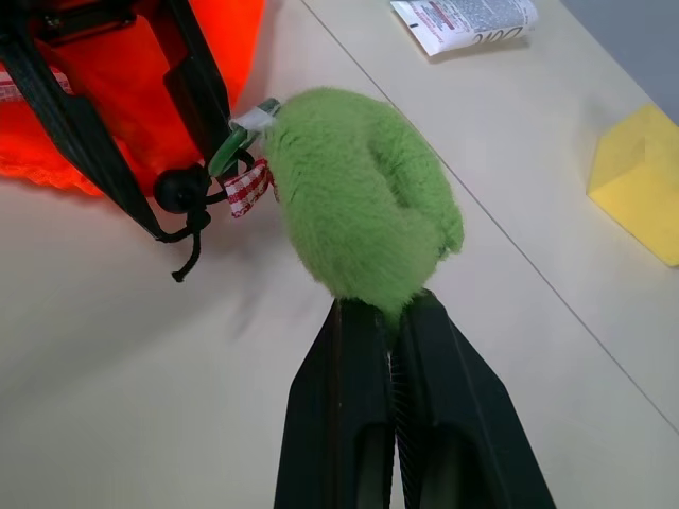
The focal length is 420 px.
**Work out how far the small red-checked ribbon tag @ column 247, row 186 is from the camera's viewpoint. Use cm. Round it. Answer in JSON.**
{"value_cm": 14}

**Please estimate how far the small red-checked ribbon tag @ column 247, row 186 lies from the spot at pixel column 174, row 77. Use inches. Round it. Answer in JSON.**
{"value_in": 2}

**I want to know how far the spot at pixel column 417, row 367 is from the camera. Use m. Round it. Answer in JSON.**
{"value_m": 0.07}

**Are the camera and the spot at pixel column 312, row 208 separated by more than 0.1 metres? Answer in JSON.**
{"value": false}

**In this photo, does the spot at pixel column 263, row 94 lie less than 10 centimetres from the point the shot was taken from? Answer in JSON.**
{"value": false}

